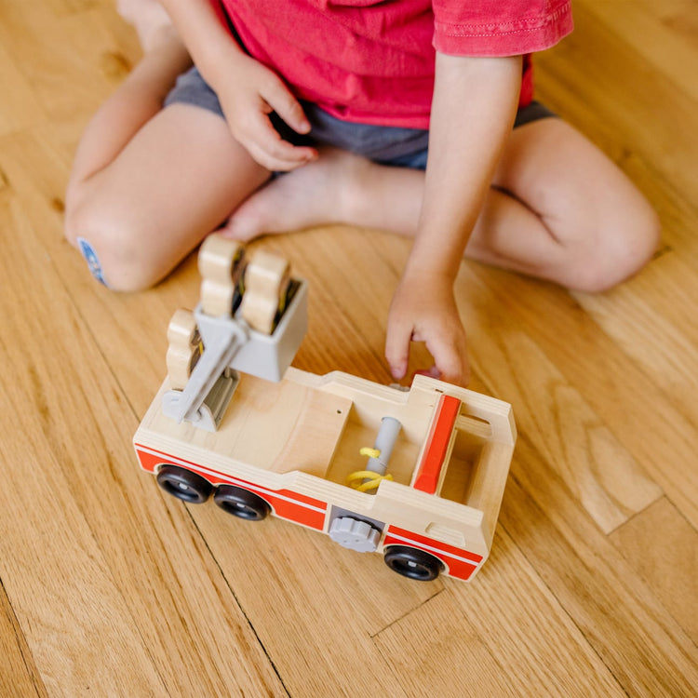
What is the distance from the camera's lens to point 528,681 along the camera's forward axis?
0.56 metres

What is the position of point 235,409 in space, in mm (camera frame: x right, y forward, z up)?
(-97, 568, -51)

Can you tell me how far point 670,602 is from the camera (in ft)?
1.98

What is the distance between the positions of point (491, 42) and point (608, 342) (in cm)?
36

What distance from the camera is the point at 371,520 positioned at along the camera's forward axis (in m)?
0.53

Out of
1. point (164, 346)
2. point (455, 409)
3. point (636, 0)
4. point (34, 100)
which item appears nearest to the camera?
point (455, 409)

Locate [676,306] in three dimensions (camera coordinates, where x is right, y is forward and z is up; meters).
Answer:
(0.39, 0.79, 0.05)

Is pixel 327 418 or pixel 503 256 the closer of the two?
pixel 327 418

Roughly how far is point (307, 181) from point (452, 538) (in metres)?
0.45

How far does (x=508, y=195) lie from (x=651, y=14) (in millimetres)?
556

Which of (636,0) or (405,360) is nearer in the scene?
(405,360)

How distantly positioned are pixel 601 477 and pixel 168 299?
19.4 inches

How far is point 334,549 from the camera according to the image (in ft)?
1.98

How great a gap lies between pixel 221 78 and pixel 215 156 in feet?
0.26

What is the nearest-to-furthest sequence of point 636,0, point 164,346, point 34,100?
point 164,346 < point 34,100 < point 636,0

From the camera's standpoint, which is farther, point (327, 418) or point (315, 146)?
point (315, 146)

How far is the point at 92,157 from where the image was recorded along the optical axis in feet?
2.45

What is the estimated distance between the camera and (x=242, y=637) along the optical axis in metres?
0.56

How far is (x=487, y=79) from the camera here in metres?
0.60

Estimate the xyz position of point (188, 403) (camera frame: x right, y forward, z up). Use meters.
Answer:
(-0.12, 0.49, -0.04)

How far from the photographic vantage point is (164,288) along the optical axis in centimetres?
74

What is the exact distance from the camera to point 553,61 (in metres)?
1.01

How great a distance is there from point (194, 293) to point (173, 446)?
248 mm
